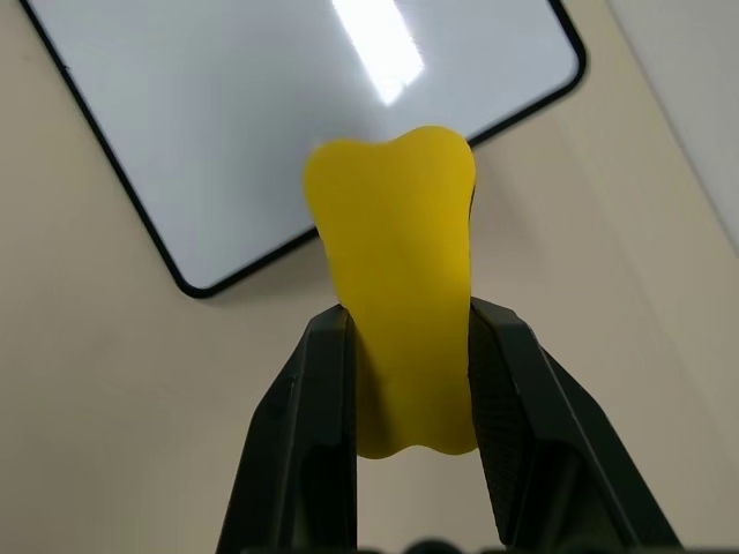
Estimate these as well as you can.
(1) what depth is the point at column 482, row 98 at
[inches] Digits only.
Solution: 7.5
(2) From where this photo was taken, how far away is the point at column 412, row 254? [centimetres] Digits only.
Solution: 8.7
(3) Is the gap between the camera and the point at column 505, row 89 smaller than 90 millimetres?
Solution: No
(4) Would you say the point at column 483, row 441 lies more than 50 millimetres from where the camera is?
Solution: Yes
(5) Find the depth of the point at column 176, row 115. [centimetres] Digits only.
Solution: 20.1
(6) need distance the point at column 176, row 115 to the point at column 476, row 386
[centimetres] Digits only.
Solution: 18.0
